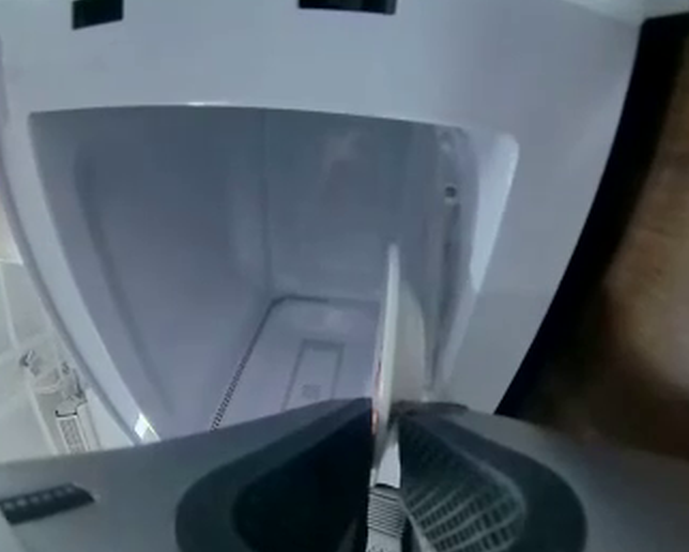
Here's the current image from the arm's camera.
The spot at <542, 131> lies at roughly 7 cm from the camera.
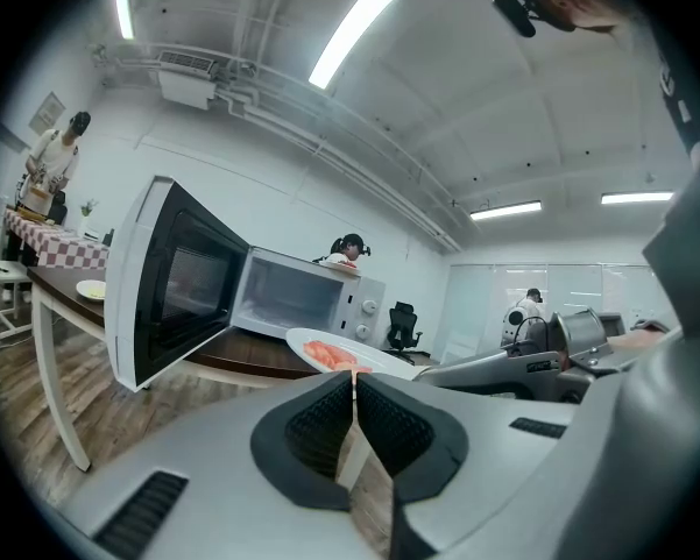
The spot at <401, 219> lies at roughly 337 cm from the camera.
